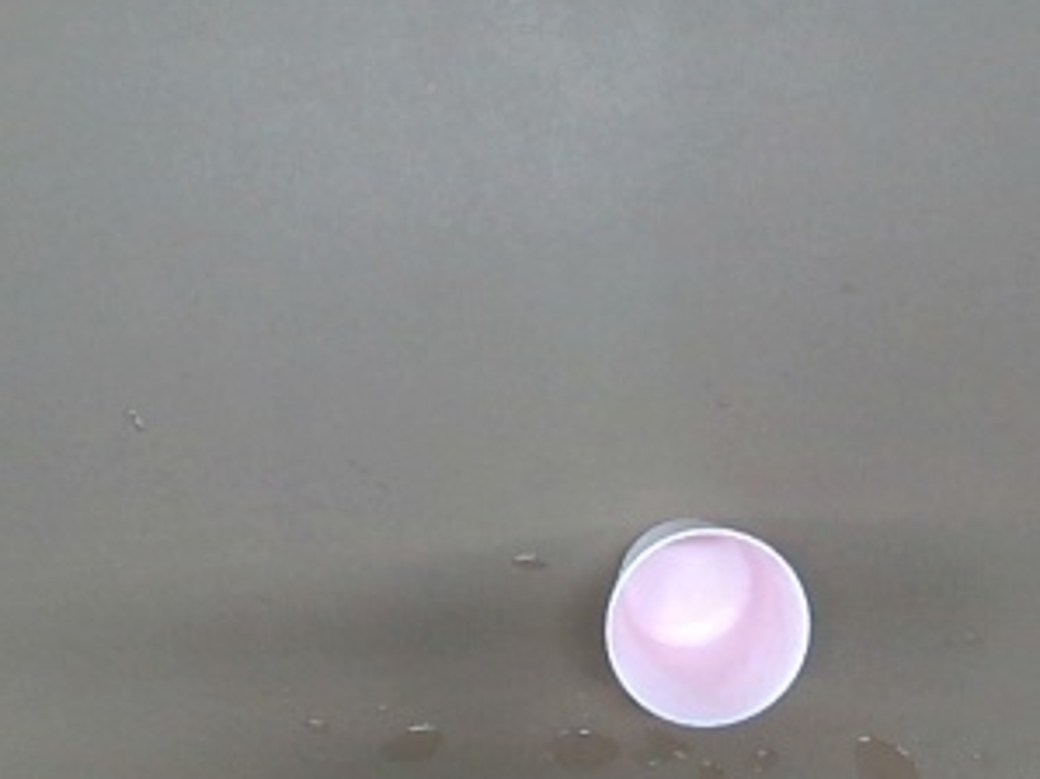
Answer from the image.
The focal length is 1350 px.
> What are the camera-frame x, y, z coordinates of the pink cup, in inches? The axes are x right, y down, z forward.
2.6, 3.5, 22.9
